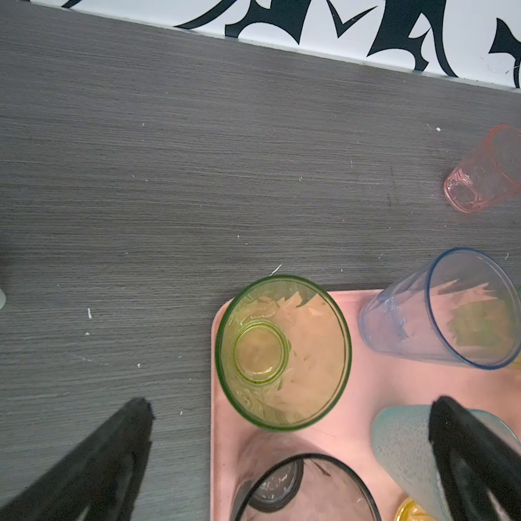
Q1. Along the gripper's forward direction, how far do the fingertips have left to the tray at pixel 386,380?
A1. 16.5 centimetres forward.

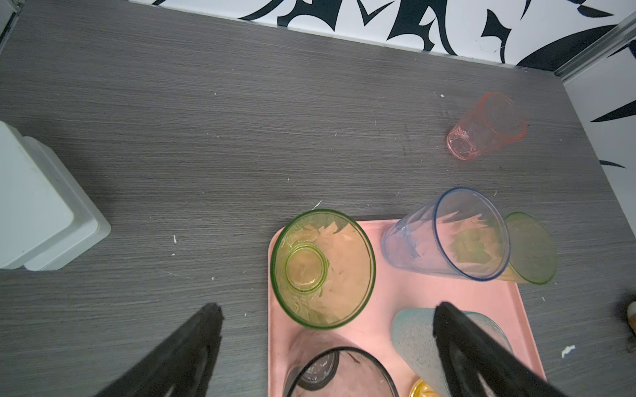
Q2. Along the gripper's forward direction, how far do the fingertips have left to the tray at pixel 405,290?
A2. 16.4 centimetres forward.

